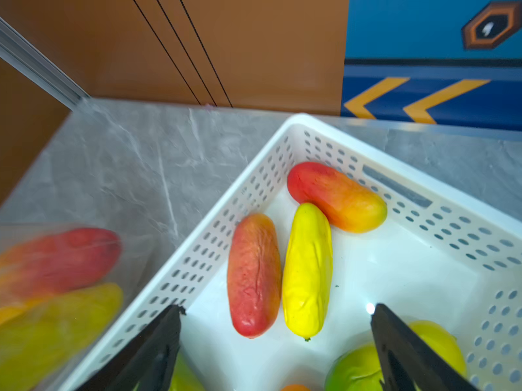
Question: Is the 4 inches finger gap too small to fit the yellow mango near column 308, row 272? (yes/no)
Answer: No.

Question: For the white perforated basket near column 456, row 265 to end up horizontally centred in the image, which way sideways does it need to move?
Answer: Left.

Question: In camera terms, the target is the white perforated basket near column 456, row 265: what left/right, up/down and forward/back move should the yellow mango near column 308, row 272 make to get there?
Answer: Right: 6.2 inches, up: 0.0 inches and forward: 0.7 inches.

